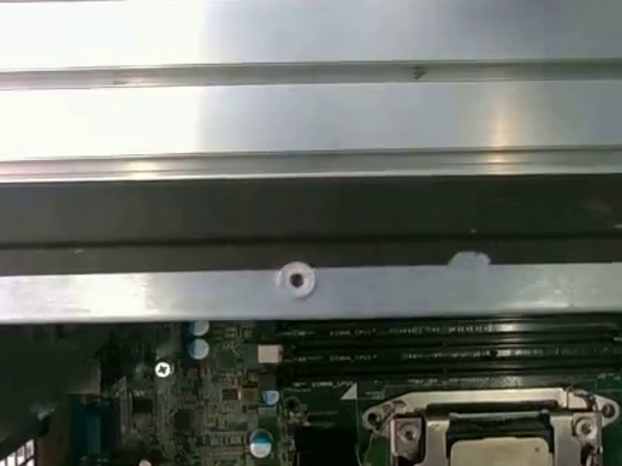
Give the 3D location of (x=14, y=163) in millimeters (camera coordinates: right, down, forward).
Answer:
(-131, -31, 243)

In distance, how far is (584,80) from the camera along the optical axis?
261 millimetres

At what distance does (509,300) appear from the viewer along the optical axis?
0.249ft

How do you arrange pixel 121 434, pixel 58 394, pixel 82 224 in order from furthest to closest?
pixel 121 434 → pixel 58 394 → pixel 82 224

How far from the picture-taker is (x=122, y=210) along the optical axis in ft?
0.239

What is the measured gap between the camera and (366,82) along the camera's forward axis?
0.837 feet

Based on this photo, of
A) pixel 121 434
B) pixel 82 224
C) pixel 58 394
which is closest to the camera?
pixel 82 224

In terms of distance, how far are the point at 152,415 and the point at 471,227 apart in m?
0.179

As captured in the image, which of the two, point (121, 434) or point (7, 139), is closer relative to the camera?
point (121, 434)

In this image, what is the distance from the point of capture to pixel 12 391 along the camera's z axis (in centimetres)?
12.2

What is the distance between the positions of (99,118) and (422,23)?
0.152 metres

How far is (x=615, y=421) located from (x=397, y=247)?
0.202 metres

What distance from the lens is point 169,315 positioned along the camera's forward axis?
74 millimetres

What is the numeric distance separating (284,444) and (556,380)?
11.0cm

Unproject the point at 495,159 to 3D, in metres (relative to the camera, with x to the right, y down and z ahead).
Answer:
(0.083, -0.033, 0.257)

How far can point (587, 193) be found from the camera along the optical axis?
76 millimetres

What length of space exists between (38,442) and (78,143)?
0.127 m

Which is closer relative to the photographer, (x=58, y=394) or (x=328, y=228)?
(x=328, y=228)

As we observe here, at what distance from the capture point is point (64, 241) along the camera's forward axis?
72 mm

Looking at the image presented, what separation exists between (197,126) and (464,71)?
4.86 inches

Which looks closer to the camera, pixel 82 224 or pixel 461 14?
pixel 82 224

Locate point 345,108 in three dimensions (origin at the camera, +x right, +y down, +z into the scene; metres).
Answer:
(0.015, -0.056, 0.254)

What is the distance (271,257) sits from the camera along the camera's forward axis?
7.4cm
